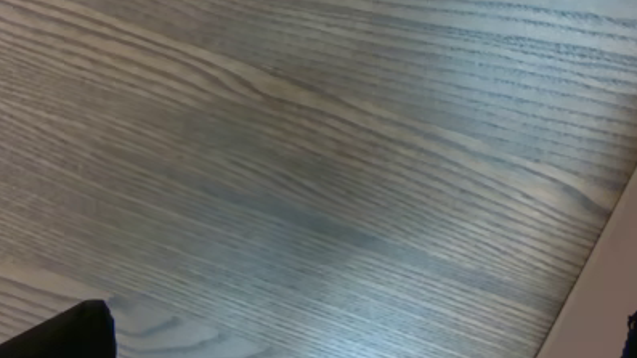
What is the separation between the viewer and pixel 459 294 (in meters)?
0.307

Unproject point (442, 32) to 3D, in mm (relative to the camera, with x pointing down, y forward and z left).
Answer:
(-79, 273, -67)

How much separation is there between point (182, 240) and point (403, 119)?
15.0 centimetres

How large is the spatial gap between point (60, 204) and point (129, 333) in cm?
9.0

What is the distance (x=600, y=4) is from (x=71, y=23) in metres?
0.292

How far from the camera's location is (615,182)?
0.277 m

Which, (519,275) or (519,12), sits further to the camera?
(519,275)

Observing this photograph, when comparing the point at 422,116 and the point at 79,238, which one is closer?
the point at 422,116

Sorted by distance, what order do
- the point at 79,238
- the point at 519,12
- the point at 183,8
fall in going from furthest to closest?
the point at 79,238 > the point at 183,8 > the point at 519,12

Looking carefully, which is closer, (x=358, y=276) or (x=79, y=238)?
(x=358, y=276)

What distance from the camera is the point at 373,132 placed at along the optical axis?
291mm

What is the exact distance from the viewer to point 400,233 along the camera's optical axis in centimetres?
30.3

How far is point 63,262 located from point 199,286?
86 mm

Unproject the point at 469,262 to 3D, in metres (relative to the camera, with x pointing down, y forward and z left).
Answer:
(0.049, 0.301, -0.089)

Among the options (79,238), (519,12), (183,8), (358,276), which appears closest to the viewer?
(519,12)

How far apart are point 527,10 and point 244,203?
0.629 feet

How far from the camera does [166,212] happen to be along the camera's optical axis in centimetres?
32.2

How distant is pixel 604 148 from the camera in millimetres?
274

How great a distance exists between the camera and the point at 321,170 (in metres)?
0.302

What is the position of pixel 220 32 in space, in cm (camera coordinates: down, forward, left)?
(-8.1, 29.1, 5.4)

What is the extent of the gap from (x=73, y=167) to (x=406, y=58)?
206 mm

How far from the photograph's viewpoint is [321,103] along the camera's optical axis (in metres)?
0.292

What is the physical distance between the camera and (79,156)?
1.056ft
